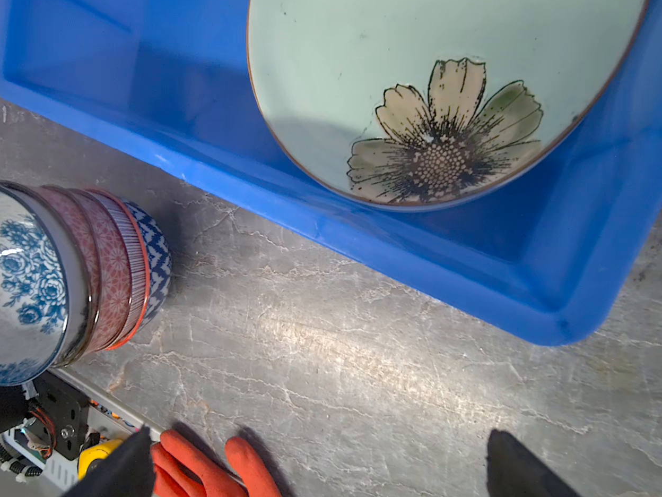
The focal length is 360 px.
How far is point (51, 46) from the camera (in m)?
0.252
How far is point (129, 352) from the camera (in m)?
0.348
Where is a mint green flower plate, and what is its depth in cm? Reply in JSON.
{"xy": [437, 52], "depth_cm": 19.3}
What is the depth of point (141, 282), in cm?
25.0
